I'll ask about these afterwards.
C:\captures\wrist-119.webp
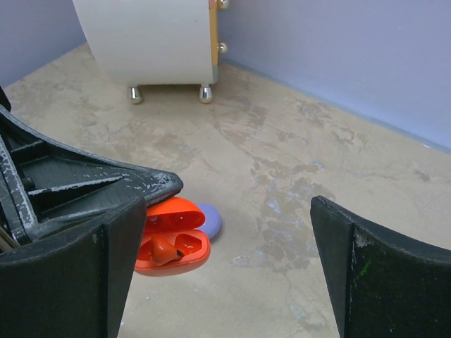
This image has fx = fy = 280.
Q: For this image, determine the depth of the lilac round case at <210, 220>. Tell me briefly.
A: Maybe 345 millimetres.
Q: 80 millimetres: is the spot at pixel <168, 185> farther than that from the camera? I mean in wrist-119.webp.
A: yes
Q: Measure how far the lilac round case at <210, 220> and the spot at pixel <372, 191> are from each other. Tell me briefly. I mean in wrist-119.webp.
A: Somewhere around 241 millimetres.
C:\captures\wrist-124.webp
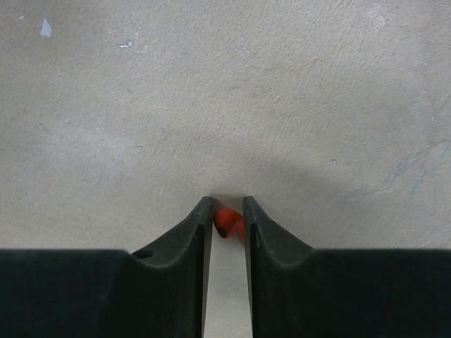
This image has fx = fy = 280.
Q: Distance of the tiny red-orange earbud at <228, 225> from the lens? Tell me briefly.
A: 151 millimetres, roughly.
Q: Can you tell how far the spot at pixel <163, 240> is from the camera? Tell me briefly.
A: 86 millimetres or so.
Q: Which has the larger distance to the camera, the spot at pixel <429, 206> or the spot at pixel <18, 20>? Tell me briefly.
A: The spot at pixel <429, 206> sits farther back.
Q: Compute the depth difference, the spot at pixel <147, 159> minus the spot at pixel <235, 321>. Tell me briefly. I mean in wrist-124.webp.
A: Roughly -35 millimetres.
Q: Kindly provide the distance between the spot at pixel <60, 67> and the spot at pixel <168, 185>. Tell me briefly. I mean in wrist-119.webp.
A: That's roughly 539 millimetres.
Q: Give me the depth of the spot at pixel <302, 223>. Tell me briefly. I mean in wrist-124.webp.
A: About 157 millimetres.
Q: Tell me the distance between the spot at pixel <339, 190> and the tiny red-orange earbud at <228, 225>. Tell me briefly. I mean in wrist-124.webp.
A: About 63 millimetres, straight-line.
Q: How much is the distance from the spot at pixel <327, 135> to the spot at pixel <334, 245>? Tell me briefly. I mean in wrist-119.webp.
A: Around 375 millimetres, point to point.
